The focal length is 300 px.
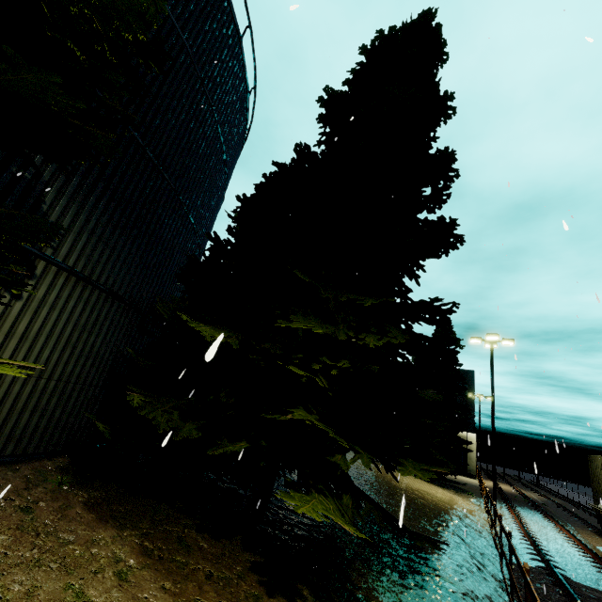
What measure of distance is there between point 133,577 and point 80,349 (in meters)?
3.87

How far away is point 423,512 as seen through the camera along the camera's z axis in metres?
10.8

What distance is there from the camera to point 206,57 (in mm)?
8188

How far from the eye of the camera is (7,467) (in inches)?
177

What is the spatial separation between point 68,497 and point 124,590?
193 cm

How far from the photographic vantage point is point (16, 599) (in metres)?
2.69

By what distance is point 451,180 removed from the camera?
858 cm

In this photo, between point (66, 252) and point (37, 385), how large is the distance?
88.8 inches

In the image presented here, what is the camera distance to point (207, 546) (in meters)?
4.45

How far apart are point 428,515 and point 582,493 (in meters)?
81.4

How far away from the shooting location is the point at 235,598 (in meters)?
3.67

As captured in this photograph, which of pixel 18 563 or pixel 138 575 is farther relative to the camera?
pixel 138 575

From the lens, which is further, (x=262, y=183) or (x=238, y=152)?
(x=238, y=152)

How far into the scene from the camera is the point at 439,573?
19.6 feet

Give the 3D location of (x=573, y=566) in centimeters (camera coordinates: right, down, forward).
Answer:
(909, 887, 1005)

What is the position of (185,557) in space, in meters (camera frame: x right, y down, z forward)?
(-1.56, 3.46, 4.06)

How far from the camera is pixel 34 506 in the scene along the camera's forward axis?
12.9ft

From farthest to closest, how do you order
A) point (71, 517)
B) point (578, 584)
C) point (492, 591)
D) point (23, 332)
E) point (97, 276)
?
point (578, 584)
point (492, 591)
point (97, 276)
point (23, 332)
point (71, 517)

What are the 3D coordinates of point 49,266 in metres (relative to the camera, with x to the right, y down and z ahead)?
(-4.13, -0.56, 4.95)

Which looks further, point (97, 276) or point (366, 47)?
point (366, 47)

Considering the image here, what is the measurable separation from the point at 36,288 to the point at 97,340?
1575 mm

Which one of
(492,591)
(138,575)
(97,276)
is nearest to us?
(138,575)

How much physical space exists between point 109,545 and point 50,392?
9.27 feet
